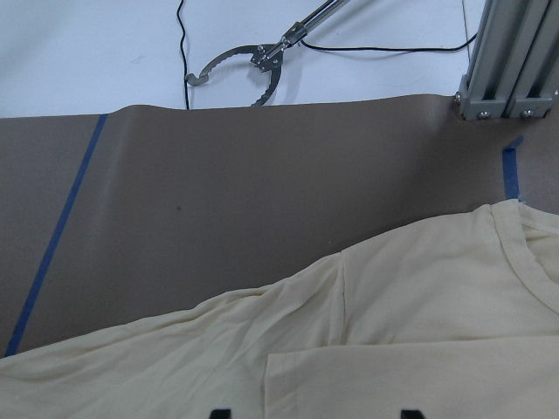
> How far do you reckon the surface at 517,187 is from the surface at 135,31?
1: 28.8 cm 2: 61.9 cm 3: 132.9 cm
2
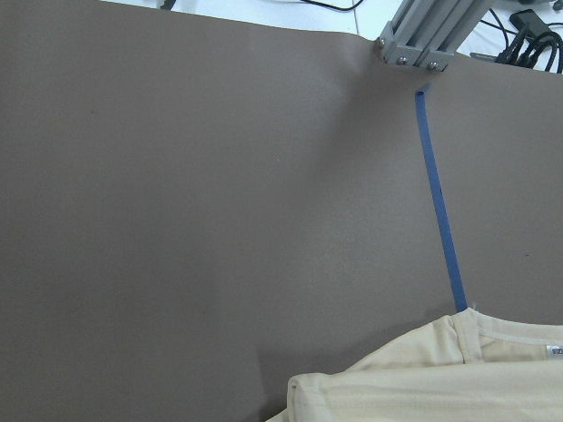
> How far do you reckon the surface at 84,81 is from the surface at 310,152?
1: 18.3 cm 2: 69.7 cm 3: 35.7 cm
1
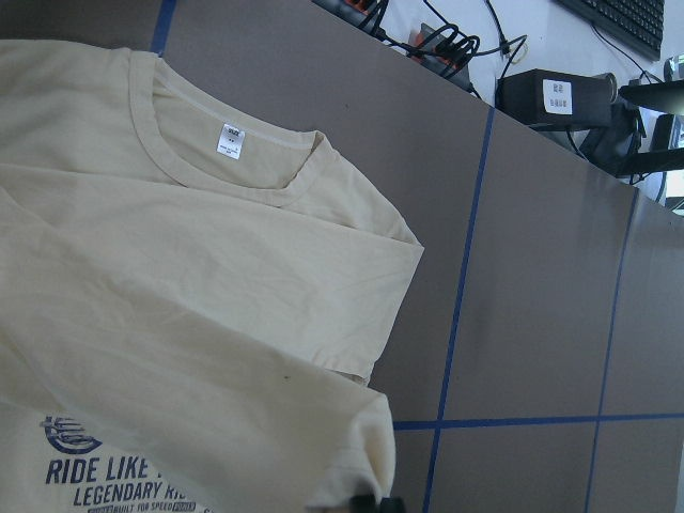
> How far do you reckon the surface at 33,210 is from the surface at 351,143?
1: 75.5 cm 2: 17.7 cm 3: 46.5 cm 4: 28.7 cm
4
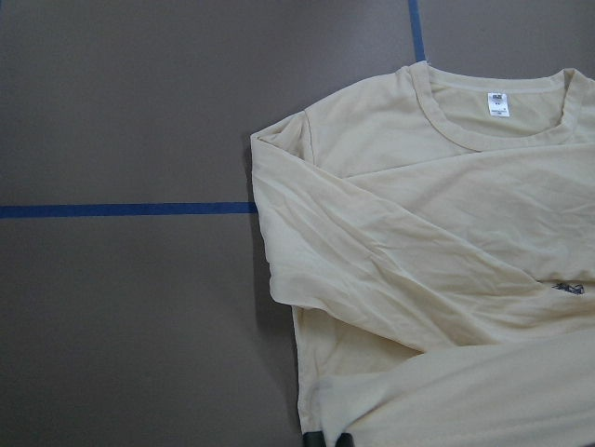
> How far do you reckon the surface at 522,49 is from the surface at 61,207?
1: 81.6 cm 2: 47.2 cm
2
